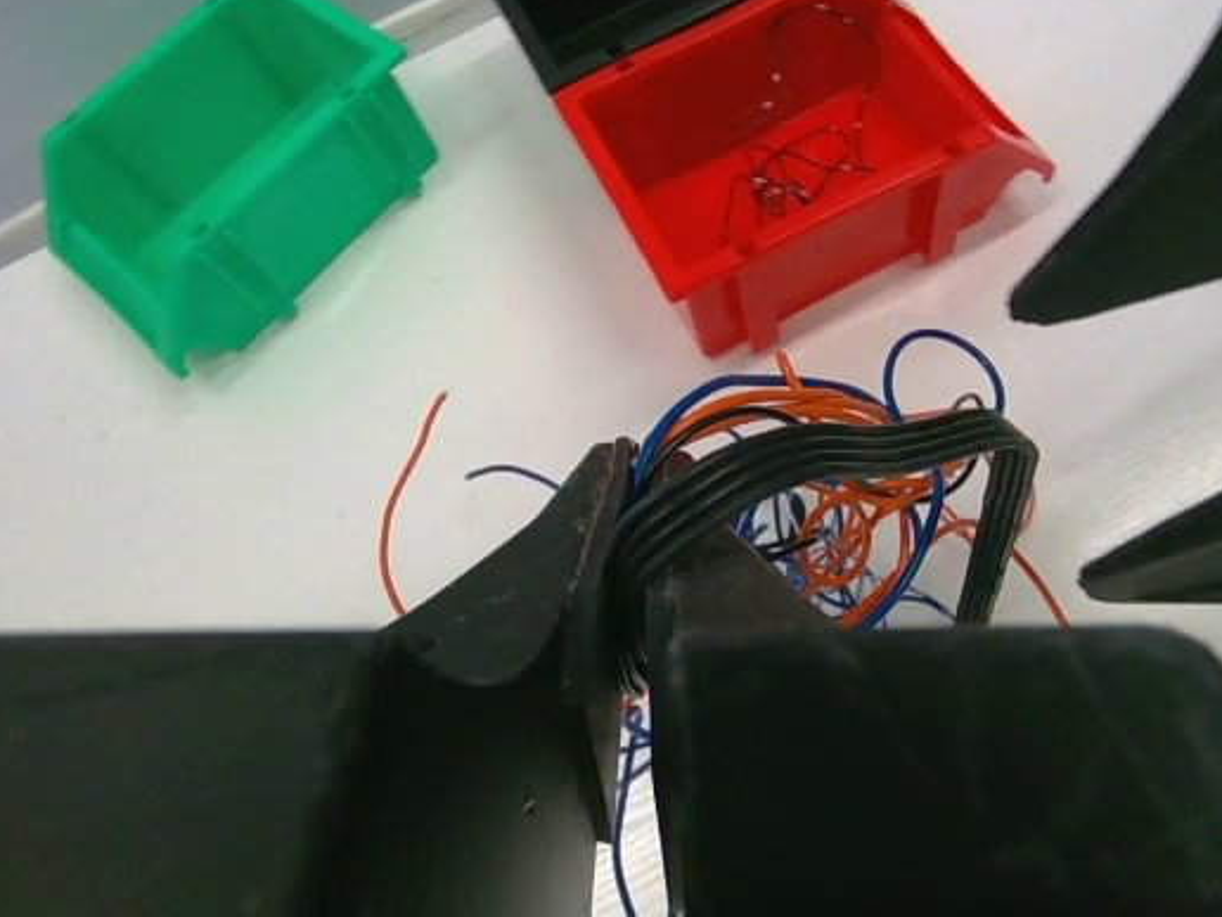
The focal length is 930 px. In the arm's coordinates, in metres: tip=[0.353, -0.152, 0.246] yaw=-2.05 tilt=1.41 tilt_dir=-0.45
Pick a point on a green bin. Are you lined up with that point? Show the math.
Green bin: pixel (254, 112)
Going straight down, the gripper lands at: (770, 703)
Offset right in the image ≈ -0.261 m
Offset up in the image ≈ 0.309 m
Image right, in the arm's axes = (cos(yaw), sin(yaw)) = (cos(-2.05), sin(-2.05)) = (-0.461, -0.887)
Image up, in the arm's axes = (-sin(yaw), cos(yaw)) = (0.887, -0.461)
Move = offset right · image right + offset up · image up = -0.261 · (-0.461, -0.887) + 0.309 · (0.887, -0.461) = (0.394, 0.089) m
Goal = tip + move = (0.353, -0.152) + (0.394, 0.089) = (0.747, -0.063) m
Distance to move = √(0.394² + 0.089²) = 0.404 m
Lined up (within 0.02 m)? 0.404 ≥ 0.02, so no
